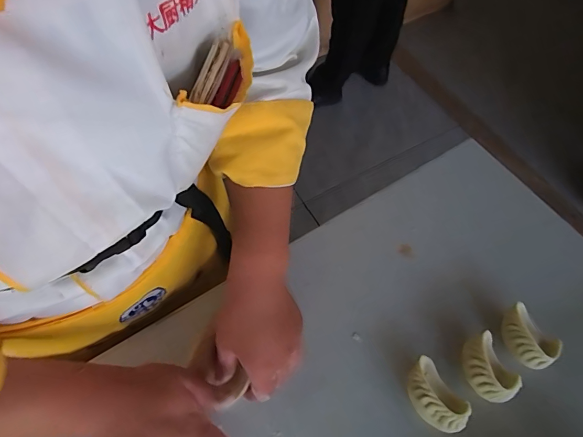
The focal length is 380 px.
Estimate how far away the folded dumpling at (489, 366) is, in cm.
39.4
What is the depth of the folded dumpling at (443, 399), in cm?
38.3
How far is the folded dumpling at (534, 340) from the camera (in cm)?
40.9
